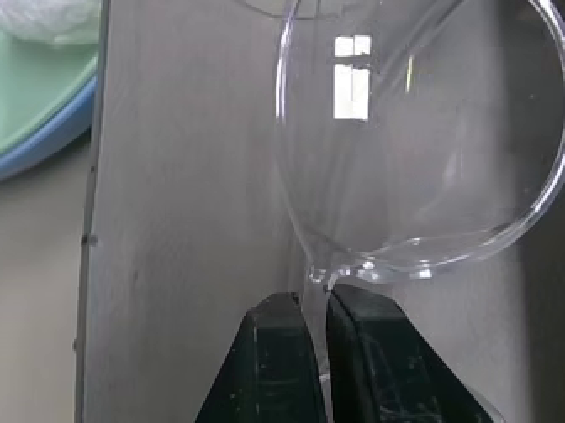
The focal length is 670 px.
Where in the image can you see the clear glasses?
(429,116)

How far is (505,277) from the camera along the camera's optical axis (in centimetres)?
12.6

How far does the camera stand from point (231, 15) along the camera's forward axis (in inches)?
5.79

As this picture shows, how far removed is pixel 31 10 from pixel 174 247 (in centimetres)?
9.4

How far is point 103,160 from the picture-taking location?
11.1cm

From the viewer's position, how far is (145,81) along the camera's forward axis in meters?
0.12

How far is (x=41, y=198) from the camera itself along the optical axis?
201 mm

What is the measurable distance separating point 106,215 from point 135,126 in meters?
0.02

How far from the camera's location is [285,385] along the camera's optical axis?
70mm

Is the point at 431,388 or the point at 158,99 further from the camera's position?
the point at 158,99

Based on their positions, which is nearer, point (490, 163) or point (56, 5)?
point (490, 163)

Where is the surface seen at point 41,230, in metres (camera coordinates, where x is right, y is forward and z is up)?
(-0.073, 0.197, -0.006)

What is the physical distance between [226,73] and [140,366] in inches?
2.54

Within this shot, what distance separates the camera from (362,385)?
71mm

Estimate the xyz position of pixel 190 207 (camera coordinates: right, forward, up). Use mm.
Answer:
(-17, 125, 1)

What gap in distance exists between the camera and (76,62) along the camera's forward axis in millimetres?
196

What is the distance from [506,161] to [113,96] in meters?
0.07

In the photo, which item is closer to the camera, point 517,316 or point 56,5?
point 517,316
